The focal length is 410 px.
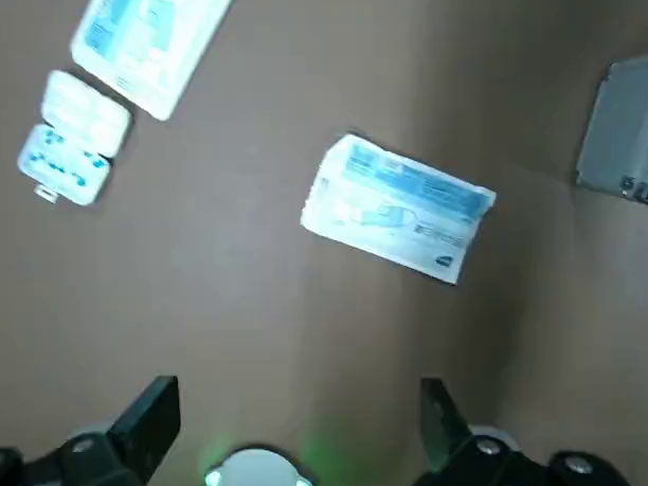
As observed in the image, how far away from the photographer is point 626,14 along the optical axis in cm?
51.4

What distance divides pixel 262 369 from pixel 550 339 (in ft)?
1.503

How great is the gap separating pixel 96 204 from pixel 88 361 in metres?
0.269

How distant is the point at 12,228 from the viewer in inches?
24.20

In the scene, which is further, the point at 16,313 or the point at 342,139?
the point at 16,313

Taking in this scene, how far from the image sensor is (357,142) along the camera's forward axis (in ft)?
1.812

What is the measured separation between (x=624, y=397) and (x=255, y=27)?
2.601 feet

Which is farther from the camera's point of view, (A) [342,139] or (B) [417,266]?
(B) [417,266]

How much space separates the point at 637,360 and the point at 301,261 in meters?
0.553

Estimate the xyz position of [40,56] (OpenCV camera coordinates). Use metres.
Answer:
(-0.379, -0.250, 0.550)

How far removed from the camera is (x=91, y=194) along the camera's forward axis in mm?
585

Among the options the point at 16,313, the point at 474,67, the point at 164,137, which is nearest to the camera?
the point at 474,67

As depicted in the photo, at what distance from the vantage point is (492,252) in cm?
60.0

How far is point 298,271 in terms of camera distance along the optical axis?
61.8 centimetres

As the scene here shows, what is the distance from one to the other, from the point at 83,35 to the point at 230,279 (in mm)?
377

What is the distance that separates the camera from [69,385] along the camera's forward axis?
2.255 ft

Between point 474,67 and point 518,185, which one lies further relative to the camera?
point 518,185

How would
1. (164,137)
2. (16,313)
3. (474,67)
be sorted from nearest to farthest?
(474,67), (164,137), (16,313)

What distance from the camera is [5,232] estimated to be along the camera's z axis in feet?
2.025

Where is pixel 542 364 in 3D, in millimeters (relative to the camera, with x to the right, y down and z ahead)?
(348, 194, 646)

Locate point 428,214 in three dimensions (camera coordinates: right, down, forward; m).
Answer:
(0.146, -0.040, 0.575)

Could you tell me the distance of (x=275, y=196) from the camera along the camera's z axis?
58.9cm

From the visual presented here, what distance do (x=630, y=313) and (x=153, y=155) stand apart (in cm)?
74.7
